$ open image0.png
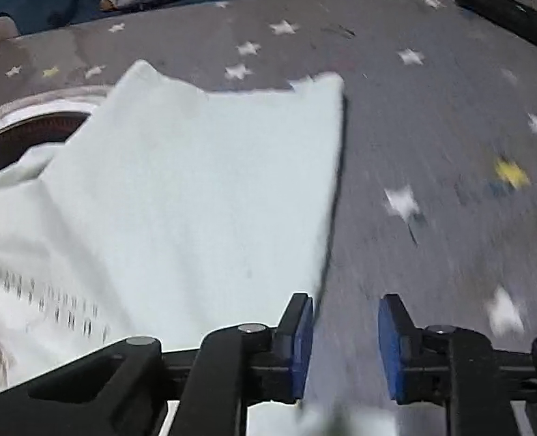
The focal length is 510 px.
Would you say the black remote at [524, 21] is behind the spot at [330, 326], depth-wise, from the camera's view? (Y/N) Y
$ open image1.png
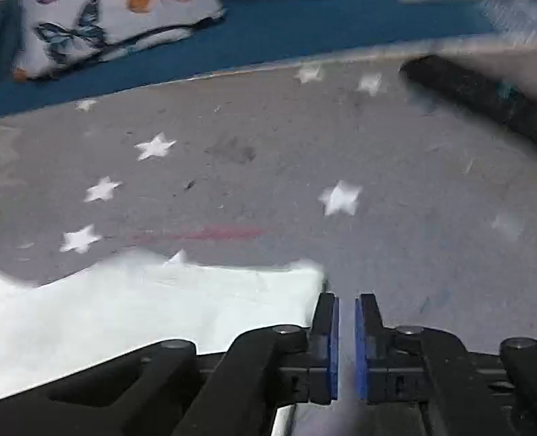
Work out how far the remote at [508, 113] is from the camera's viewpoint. 0.282 m
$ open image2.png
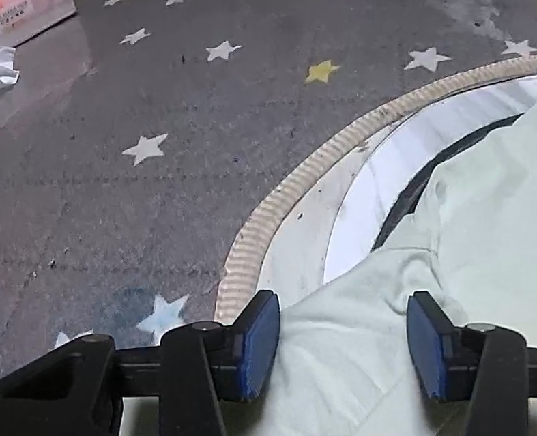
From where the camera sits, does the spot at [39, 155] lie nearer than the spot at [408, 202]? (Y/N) N
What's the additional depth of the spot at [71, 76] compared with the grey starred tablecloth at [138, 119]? 0.061 m
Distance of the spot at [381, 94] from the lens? 0.256 m
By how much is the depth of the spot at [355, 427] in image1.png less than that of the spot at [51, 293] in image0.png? 0.119 m
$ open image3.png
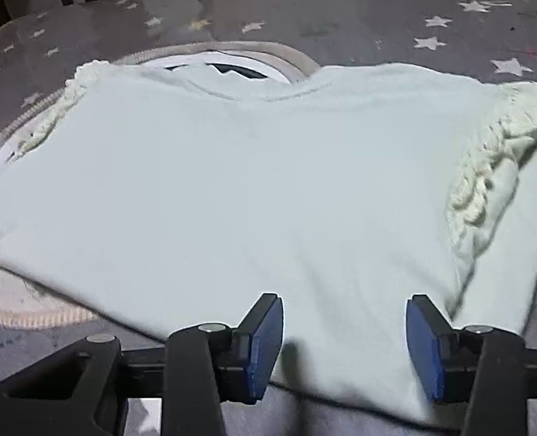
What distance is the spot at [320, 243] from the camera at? 0.217 m
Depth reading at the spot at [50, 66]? 0.533 m
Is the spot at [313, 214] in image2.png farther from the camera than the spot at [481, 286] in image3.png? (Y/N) Y
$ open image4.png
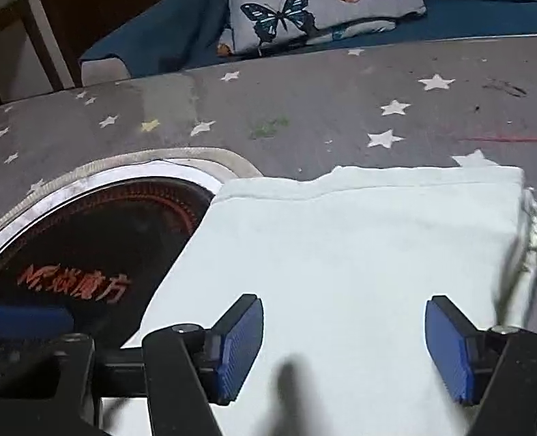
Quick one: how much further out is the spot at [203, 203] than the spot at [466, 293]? 0.179 m
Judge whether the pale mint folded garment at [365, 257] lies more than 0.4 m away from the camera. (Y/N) N
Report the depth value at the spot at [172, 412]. 0.070 m
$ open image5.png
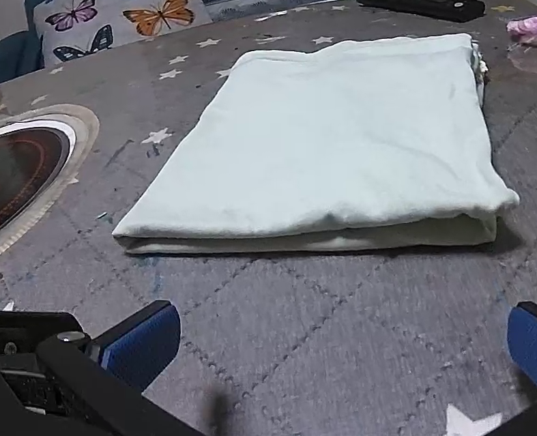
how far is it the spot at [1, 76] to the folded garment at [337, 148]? 1.849 m
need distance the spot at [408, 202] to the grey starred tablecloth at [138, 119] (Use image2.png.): 0.161 m
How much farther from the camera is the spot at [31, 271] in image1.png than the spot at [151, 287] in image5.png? 0.046 m
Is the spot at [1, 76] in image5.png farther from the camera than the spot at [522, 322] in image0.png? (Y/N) Y
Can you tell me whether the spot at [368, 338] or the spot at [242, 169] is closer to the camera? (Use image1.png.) the spot at [368, 338]
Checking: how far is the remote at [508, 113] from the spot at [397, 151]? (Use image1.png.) 0.074 m
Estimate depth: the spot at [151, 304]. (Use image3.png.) 0.226 m
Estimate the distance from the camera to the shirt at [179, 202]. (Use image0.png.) 0.332 m
